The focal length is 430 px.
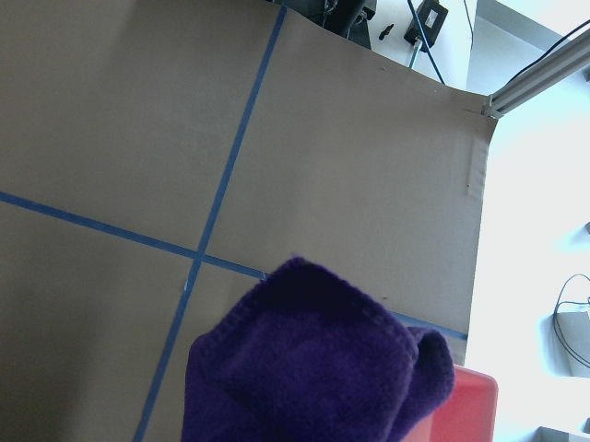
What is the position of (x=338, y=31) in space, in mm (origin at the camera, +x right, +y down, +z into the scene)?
(74, -325, 736)

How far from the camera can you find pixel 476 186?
27.15 inches

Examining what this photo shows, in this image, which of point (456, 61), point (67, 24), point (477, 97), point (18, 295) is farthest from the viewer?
point (456, 61)

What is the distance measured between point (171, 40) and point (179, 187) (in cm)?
20.7

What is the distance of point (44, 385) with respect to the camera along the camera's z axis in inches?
17.31

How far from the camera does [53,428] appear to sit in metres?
0.433

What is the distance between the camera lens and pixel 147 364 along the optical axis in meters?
0.477

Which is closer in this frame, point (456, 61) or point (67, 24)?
point (67, 24)

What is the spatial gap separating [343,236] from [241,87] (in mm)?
252

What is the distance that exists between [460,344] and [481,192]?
24.6 cm

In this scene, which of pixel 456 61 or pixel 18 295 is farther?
pixel 456 61

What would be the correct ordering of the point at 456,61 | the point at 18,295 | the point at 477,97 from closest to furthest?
the point at 18,295, the point at 477,97, the point at 456,61

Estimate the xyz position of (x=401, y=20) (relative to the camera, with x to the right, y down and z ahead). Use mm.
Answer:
(211, -399, 852)

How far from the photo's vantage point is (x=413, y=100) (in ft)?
2.265

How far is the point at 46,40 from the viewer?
0.524m

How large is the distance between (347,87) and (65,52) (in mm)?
386

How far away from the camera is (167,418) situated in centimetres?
47.0

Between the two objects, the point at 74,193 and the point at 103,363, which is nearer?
the point at 103,363

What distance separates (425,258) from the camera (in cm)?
62.7

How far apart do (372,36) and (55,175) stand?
0.624 meters

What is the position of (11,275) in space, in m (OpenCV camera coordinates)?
(-0.304, 0.060, 0.454)

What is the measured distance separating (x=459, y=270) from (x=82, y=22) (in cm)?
62.2

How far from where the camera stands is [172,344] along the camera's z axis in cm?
49.0
